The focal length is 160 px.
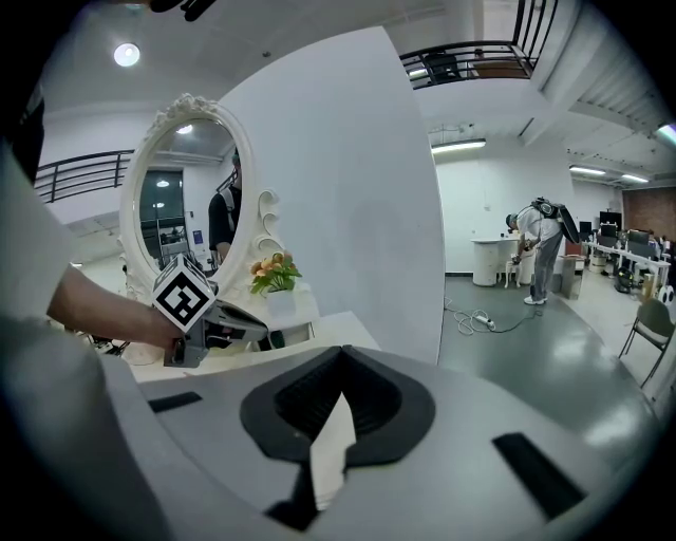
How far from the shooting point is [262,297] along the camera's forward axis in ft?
1.435

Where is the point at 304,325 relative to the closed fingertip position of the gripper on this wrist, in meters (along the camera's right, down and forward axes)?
(-0.079, 0.080, 0.252)

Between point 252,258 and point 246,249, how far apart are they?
30 mm

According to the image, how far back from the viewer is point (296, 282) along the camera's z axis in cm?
35.4

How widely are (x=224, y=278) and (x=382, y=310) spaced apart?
1.793 ft

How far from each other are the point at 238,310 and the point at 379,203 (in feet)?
1.668

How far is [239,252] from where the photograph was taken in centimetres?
39.5

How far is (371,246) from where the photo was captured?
0.563m

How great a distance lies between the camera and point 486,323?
1303 millimetres

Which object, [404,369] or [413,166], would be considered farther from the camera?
[413,166]

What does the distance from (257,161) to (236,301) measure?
41.1 centimetres

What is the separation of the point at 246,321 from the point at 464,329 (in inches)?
75.48

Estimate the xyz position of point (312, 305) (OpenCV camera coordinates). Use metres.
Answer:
(-0.076, 0.094, 0.402)

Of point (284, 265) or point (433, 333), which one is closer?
point (284, 265)

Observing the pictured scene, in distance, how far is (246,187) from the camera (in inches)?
14.64

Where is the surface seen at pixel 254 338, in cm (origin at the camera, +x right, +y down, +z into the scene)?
(-14.9, 11.8, 24.0)

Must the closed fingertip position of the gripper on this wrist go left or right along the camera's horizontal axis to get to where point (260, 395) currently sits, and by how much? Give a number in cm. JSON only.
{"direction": "left", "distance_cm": 2.4}

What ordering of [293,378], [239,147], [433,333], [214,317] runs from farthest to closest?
[433,333] > [239,147] > [214,317] > [293,378]

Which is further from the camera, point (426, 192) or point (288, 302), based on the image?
point (426, 192)

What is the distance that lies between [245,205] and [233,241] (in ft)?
0.340

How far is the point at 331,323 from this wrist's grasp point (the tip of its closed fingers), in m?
0.398

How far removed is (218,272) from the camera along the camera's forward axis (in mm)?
391

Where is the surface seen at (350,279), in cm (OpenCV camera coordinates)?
(3.3, 3.9, 60.6)

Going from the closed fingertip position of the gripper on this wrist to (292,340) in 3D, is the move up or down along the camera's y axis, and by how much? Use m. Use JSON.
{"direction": "down", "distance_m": 0.113}

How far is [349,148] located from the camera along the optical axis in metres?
0.502

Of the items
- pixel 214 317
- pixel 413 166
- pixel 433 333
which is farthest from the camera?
pixel 433 333

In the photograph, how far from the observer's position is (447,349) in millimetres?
1211
